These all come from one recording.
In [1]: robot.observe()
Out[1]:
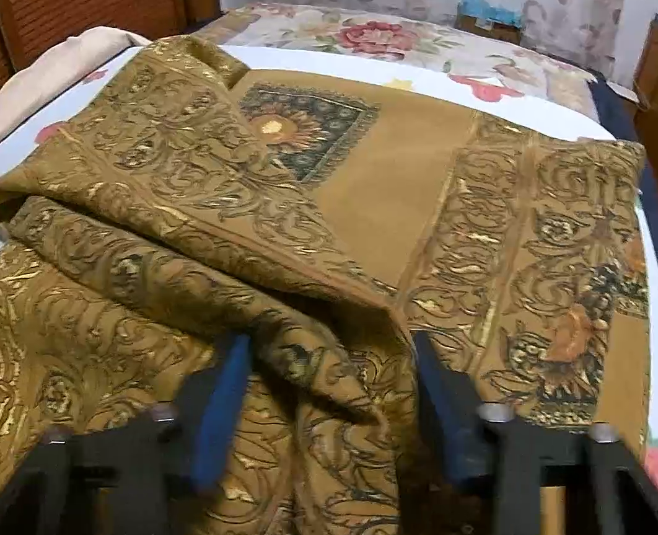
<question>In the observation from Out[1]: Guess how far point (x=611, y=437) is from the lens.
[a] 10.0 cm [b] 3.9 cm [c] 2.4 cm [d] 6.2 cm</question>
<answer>[d] 6.2 cm</answer>
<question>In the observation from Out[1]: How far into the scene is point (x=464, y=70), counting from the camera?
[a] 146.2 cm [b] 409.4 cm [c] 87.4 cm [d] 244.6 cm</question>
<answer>[c] 87.4 cm</answer>
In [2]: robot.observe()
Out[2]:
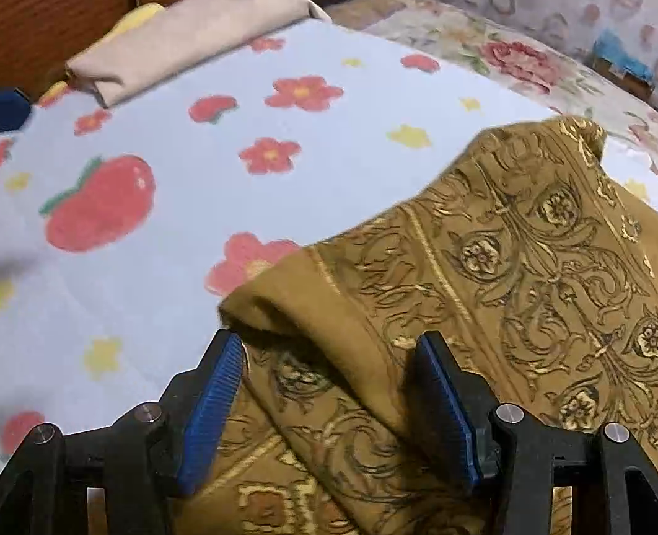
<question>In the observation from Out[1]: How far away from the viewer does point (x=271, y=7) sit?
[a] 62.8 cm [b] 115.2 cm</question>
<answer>[b] 115.2 cm</answer>
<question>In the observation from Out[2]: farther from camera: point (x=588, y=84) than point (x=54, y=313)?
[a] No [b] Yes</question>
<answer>[b] Yes</answer>
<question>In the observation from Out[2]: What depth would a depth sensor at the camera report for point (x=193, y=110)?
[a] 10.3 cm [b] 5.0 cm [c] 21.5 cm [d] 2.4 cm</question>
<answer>[c] 21.5 cm</answer>
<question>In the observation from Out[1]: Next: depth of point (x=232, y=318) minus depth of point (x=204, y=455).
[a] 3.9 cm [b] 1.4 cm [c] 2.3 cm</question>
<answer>[a] 3.9 cm</answer>
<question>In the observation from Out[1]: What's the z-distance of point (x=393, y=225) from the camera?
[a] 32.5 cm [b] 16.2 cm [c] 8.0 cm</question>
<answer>[b] 16.2 cm</answer>
